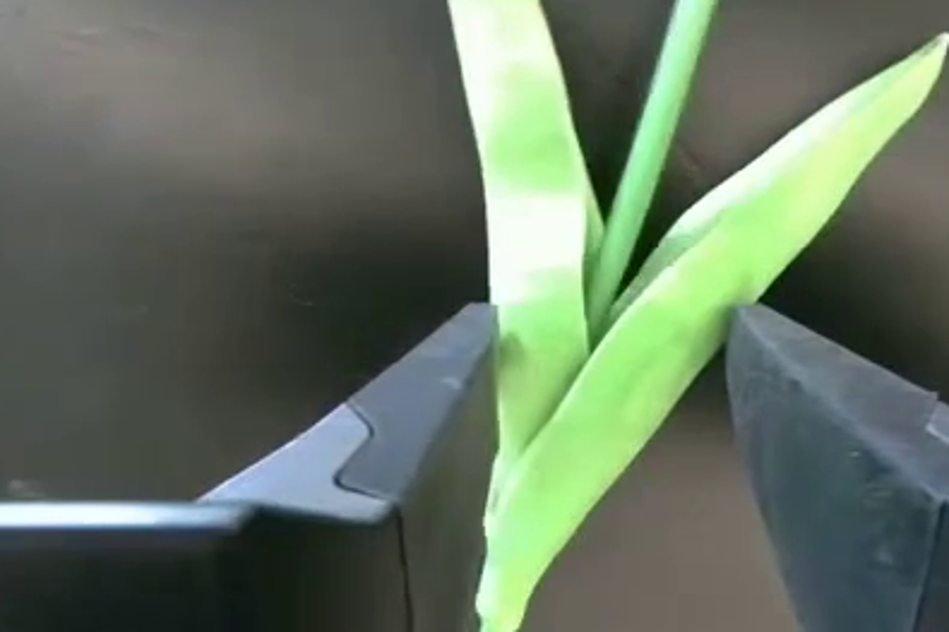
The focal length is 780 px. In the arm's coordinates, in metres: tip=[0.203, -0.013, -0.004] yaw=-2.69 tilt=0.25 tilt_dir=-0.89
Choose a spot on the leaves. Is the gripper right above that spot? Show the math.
Leaves: pixel (512, 198)
Where the gripper would land: (633, 343)
Error right in the image ≈ -0.015 m
Error up in the image ≈ 0.021 m
Image right, in the arm's axes = (cos(yaw), sin(yaw)) = (cos(-2.69), sin(-2.69)) = (-0.900, -0.436)
Image up, in the arm's axes = (-sin(yaw), cos(yaw)) = (0.436, -0.900)
Move = error right × image right + error up × image up = -0.015 × (-0.900, -0.436) + 0.021 × (0.436, -0.900) = (0.023, -0.012) m
New position = tip + move = (0.203, -0.013) + (0.023, -0.012) = (0.226, -0.025) m
Distance to move = √(0.023² + (-0.012)²) = 0.026 m
Lined up (within 0.02 m)? 0.026 ≥ 0.02, so no
